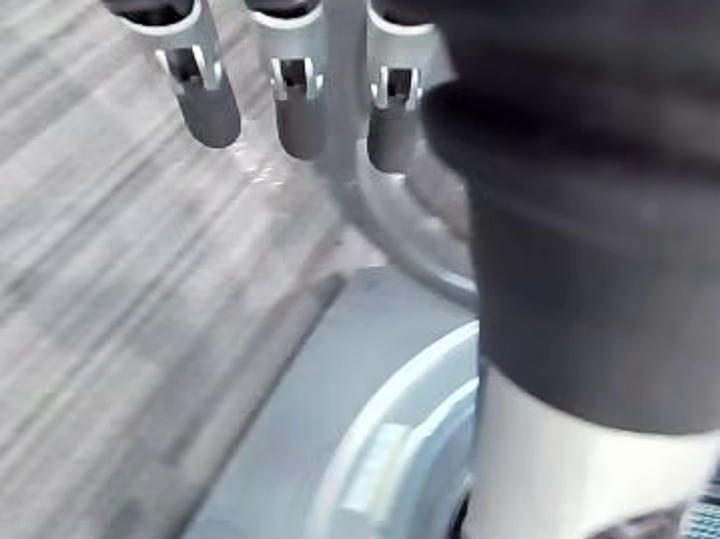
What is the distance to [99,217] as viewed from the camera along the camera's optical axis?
644 millimetres

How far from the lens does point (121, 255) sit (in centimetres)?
65.6

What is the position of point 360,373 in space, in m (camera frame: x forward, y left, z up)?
(0.694, 0.000, -0.118)

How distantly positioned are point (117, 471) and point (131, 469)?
0.047 ft

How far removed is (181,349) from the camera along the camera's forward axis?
696mm

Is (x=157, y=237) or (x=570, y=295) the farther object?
(x=157, y=237)

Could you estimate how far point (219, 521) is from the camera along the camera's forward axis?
2.241 feet

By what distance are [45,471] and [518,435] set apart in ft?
2.100

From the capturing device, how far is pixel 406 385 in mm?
634

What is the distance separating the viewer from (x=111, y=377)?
644 millimetres

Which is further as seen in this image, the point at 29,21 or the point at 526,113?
the point at 29,21

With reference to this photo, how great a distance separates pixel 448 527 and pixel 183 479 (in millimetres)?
327

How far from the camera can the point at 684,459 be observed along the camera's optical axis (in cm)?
7.1

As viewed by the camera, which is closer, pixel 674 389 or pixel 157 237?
pixel 674 389

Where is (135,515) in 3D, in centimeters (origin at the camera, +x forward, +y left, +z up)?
(65.4, 23.4, -25.7)

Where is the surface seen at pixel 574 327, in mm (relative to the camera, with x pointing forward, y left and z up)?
(62, -22, -6)

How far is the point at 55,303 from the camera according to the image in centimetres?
61.4

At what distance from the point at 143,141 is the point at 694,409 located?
69.2 centimetres

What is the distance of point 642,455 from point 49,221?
645mm

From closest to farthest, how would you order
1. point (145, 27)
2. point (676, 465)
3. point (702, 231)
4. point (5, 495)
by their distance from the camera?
point (702, 231) → point (676, 465) → point (145, 27) → point (5, 495)

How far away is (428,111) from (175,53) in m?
0.099

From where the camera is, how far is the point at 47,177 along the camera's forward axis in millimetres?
614

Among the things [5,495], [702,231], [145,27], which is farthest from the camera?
[5,495]
